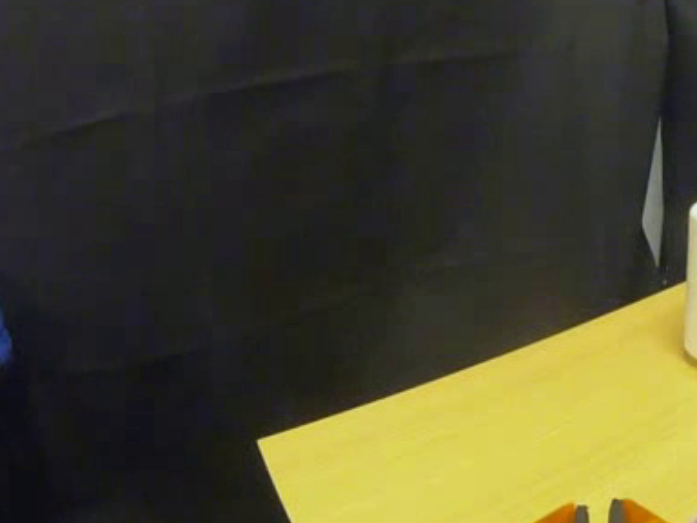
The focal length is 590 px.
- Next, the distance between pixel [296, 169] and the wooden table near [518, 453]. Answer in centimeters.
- 52.4 cm.
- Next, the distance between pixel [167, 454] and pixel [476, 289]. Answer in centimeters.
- 57.5 cm.
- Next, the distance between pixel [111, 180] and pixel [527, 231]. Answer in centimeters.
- 62.0 cm.
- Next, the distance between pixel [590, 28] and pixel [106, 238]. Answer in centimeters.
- 78.4 cm.
